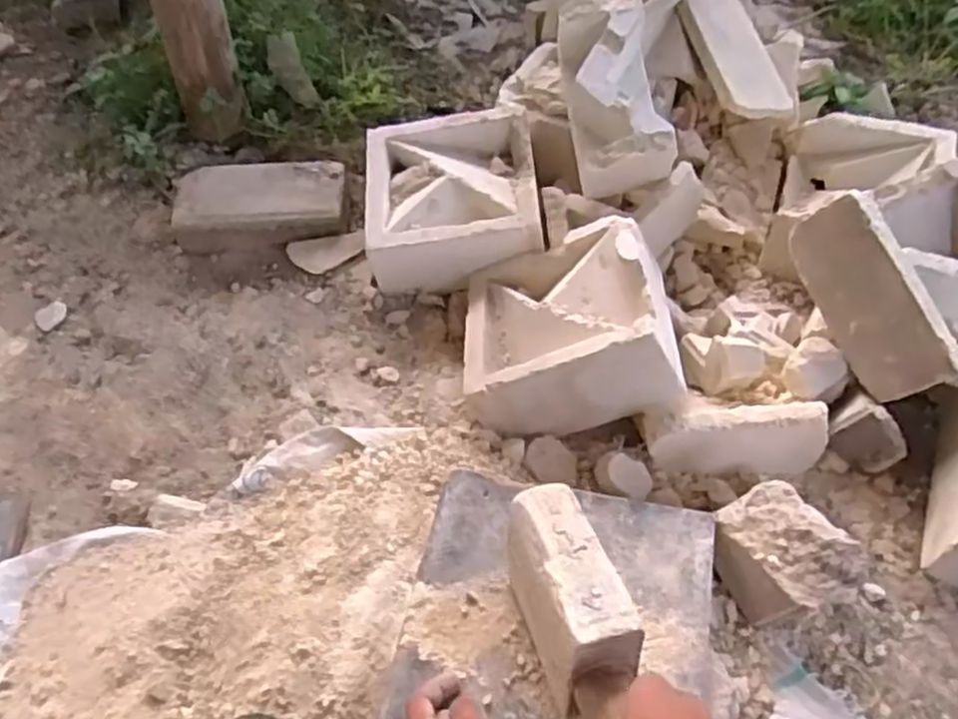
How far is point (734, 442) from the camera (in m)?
0.75
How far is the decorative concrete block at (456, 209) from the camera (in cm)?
94.8
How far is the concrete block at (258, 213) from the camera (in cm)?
100.7
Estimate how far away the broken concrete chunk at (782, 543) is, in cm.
68.6
